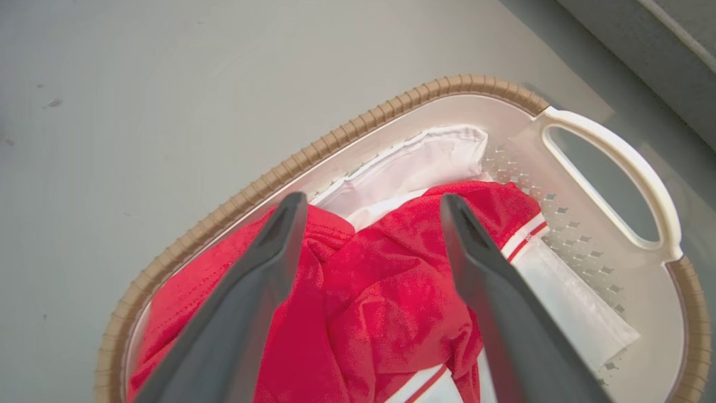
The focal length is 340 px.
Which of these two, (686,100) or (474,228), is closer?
(474,228)

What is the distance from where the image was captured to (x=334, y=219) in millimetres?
236

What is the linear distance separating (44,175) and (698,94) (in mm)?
649

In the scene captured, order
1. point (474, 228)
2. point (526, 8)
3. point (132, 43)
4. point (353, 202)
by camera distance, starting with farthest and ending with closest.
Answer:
point (526, 8) > point (132, 43) > point (353, 202) > point (474, 228)

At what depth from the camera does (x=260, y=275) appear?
0.258 ft

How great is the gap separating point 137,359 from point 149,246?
0.588 ft

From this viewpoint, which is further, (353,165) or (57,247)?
(57,247)

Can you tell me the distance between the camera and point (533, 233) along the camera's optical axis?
25.3cm

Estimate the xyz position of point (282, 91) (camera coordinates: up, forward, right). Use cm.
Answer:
(12.0, 35.8, -8.1)

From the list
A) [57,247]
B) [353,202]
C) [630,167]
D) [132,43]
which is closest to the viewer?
[630,167]

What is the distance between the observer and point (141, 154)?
0.330 m

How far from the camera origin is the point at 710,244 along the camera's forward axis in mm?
353

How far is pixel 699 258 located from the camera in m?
0.349

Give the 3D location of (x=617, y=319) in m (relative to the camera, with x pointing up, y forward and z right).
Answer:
(-0.081, 0.222, 0.178)

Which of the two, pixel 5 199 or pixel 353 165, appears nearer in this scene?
pixel 353 165

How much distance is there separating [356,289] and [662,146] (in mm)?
418

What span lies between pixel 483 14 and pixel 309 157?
36.0 cm

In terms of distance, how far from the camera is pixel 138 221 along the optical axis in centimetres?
31.5

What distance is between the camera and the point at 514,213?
246 mm

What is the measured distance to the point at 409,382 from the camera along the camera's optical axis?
0.674 ft

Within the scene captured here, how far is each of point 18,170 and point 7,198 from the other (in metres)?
0.029

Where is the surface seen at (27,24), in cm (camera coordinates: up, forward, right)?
(20.0, 35.4, -37.7)

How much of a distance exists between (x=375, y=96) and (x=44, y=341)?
0.386m
